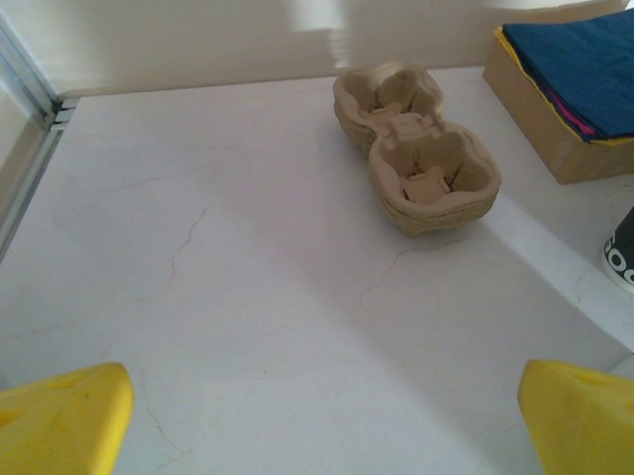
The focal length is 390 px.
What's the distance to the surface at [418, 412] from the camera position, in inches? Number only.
11.6
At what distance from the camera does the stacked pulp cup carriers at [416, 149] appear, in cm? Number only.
37.5
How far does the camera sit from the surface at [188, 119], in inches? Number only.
20.0
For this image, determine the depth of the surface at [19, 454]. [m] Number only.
0.062
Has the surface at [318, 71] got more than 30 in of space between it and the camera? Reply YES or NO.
NO
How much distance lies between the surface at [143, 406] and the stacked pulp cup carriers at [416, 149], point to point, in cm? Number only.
32.7
